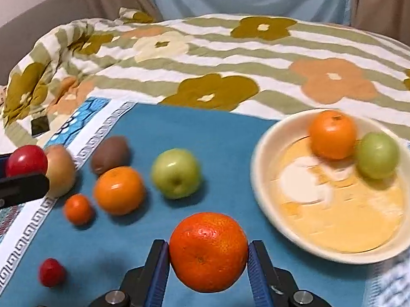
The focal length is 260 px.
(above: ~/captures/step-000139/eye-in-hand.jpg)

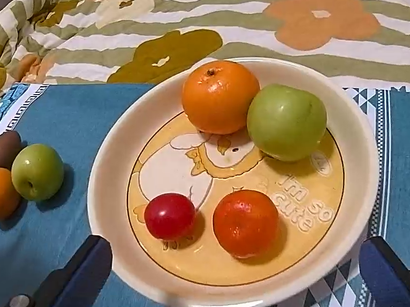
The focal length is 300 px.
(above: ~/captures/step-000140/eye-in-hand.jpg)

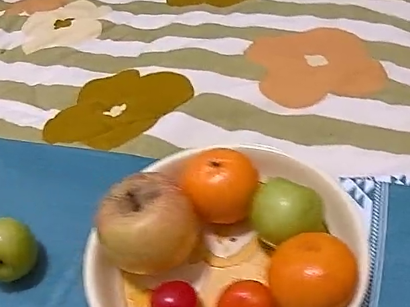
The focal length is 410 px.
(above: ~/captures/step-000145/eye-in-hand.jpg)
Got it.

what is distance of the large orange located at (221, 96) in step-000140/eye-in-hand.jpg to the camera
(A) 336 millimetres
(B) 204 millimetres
B
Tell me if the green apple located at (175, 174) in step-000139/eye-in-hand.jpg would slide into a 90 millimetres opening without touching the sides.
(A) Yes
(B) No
A
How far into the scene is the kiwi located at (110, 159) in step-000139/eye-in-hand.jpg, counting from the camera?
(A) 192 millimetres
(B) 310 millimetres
B
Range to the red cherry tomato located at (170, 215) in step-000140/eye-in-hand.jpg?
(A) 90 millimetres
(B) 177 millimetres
B
